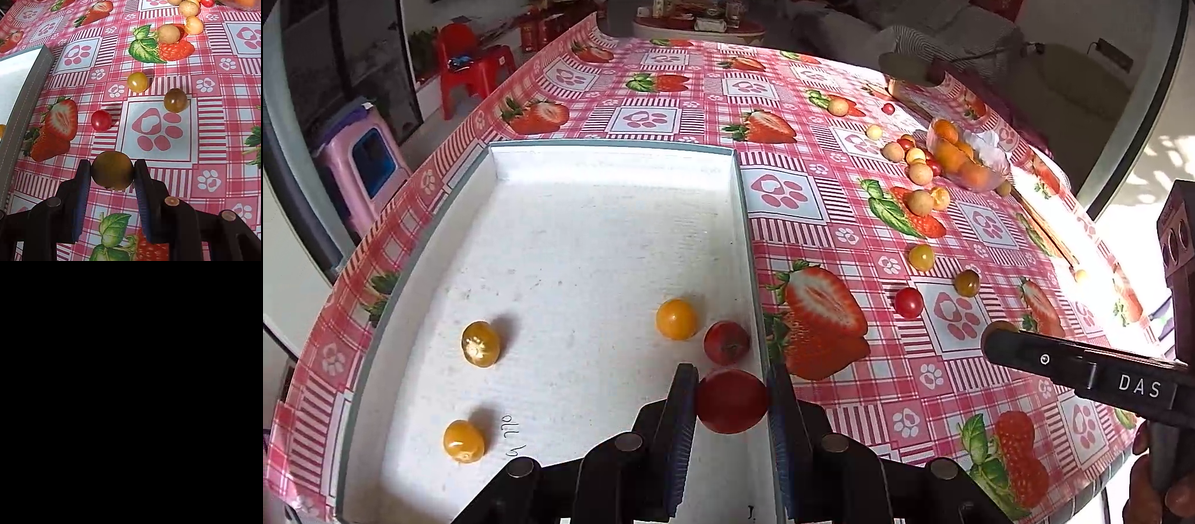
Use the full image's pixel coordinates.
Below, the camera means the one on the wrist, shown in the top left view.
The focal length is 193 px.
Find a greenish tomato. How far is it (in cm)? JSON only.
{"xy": [112, 170], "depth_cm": 10.7}
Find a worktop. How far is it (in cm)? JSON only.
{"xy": [241, 122], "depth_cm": 14.4}
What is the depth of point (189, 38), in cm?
21.3
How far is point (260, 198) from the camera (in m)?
0.108
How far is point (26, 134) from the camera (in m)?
0.237
